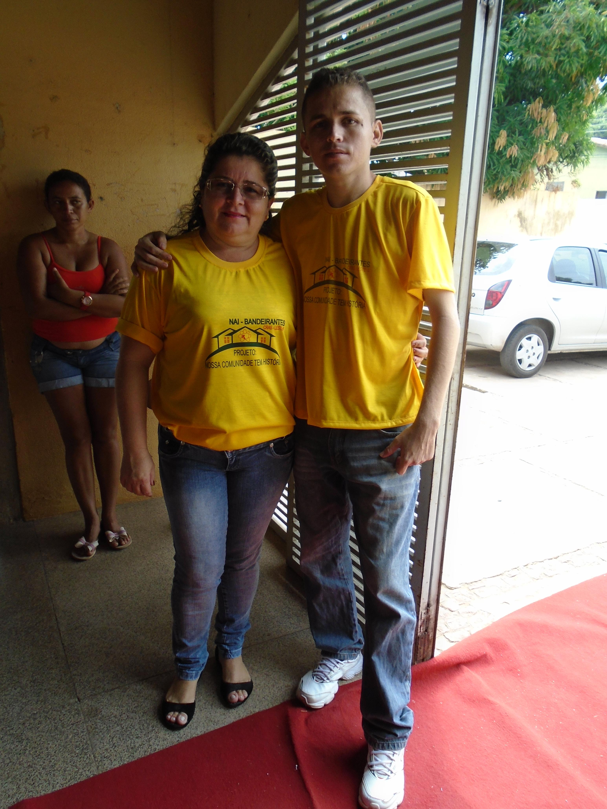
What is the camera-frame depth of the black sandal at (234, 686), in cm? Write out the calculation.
Edges: (217, 646), (226, 707)
Actual size across the view ≈ 19.1 cm
Apparent size = √((226 − 217)² + (707 − 646)²) = 62 px
Focal length ≈ 610 px
Depth = focal length × actual size ÷ apparent size = 610 × 19.1 ÷ 62 = 187.9 cm
